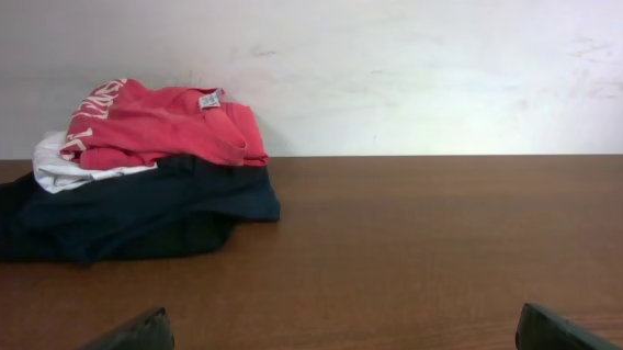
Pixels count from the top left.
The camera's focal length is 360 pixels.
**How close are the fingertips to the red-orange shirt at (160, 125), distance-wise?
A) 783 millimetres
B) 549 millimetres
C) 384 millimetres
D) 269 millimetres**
C

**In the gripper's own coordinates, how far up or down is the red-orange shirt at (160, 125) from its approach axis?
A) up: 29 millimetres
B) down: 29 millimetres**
B

